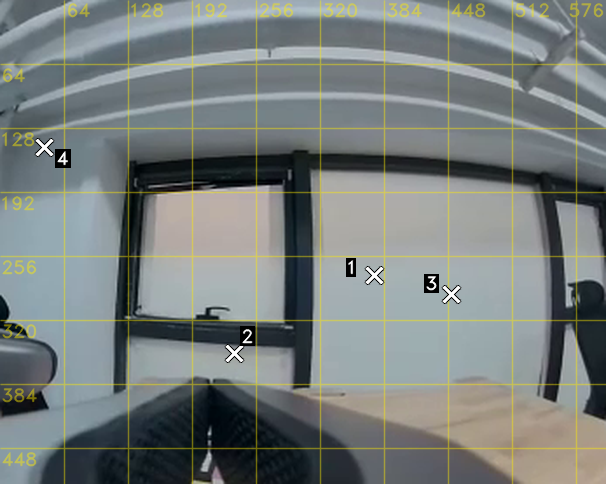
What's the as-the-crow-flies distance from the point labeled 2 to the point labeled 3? ~46.8 inches
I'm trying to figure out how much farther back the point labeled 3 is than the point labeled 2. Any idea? ~8.5 inches
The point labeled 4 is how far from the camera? ~36.5 inches
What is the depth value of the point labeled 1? ~54.7 inches
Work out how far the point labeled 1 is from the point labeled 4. ~75.0 inches
